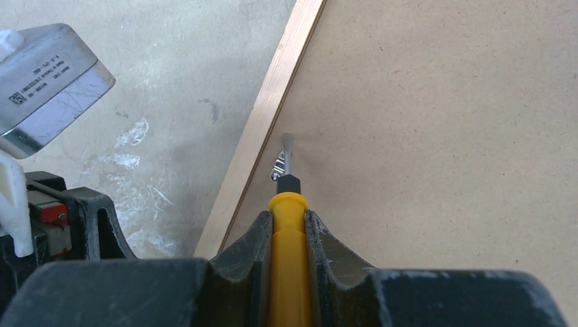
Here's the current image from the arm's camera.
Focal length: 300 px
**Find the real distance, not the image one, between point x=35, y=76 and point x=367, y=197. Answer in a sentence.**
The vector from point x=35, y=76 to point x=367, y=197 has a length of 0.170 meters.

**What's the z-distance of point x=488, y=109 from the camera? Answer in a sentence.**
The distance from the camera to point x=488, y=109 is 0.178 meters.

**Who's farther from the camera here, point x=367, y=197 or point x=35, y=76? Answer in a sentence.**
Between point x=35, y=76 and point x=367, y=197, the one that lies farther from the camera is point x=367, y=197.

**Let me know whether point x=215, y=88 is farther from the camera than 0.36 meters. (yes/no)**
No.

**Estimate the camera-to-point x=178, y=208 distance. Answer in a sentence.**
From the lens, point x=178, y=208 is about 0.219 meters away.

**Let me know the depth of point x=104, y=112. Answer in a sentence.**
The distance from the camera to point x=104, y=112 is 0.217 meters.

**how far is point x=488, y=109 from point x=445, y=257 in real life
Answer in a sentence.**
The Euclidean distance from point x=445, y=257 to point x=488, y=109 measures 0.097 meters.

